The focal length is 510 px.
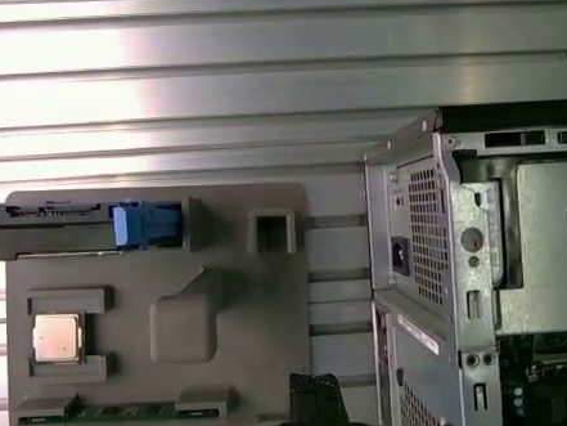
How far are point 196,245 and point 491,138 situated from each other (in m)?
0.21

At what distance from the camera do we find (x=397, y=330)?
12.11 inches

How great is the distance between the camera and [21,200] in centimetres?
36.6

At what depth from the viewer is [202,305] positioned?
234 millimetres

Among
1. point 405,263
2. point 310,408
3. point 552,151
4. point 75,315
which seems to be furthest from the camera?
point 75,315

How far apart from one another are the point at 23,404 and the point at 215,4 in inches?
12.48

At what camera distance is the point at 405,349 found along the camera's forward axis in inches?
11.53

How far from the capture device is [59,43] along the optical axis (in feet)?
1.22

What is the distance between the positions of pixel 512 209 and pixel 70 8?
0.34m

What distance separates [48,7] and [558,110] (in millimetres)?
351

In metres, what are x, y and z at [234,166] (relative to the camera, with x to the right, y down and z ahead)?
(-0.036, -0.035, 0.378)

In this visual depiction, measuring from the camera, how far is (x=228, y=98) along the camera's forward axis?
1.238 ft

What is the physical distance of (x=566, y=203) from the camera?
0.740ft

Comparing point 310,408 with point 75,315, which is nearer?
point 310,408

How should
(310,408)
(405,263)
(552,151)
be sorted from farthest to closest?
(405,263)
(552,151)
(310,408)

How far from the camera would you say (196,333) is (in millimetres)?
233

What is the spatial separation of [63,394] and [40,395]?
0.053 ft

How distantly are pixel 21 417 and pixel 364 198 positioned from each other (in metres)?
0.28

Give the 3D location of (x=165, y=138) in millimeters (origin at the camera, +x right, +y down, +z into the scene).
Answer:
(-88, -55, 376)

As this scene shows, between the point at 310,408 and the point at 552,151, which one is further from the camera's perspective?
the point at 552,151

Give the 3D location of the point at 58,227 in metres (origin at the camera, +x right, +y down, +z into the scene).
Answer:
(-0.098, 0.006, 0.222)

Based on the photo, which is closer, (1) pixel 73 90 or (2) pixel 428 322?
(2) pixel 428 322

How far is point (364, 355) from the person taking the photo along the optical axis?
1.248 feet
